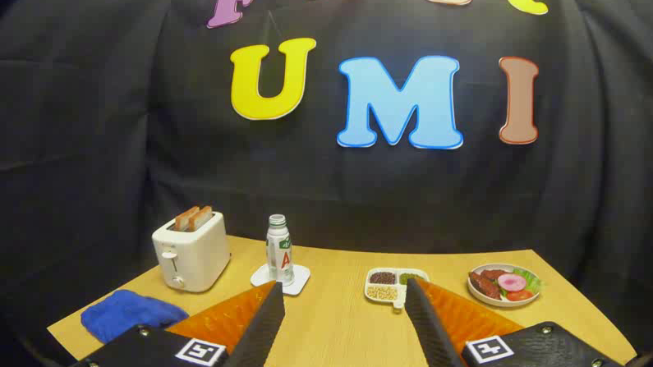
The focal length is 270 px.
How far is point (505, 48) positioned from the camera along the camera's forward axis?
0.529 metres

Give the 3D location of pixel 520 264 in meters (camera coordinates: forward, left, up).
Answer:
(0.577, -0.550, -0.281)

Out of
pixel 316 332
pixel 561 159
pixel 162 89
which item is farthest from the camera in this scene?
pixel 162 89

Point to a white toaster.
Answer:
[191, 251]

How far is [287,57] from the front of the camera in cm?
68.0

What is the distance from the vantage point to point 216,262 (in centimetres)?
57.5

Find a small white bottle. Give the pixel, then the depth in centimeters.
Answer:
(279,250), 56.8 centimeters

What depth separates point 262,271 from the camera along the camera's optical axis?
0.612 meters

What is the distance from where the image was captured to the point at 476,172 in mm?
643

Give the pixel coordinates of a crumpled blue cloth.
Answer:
[129,314]

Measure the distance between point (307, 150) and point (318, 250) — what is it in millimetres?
339

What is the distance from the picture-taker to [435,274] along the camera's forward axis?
1.971 feet

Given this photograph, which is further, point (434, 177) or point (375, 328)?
point (434, 177)

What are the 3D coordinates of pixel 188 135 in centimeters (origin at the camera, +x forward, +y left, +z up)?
(77.4, 45.8, 17.2)

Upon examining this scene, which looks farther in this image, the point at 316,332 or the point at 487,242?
the point at 487,242

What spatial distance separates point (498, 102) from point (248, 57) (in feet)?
2.456

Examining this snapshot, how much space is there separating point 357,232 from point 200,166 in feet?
1.788

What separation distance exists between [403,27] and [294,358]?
912 mm

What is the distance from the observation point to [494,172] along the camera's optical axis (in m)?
0.631

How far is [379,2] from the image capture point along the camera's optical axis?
58.9 centimetres

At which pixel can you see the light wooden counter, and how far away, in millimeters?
(355, 356), 349 millimeters
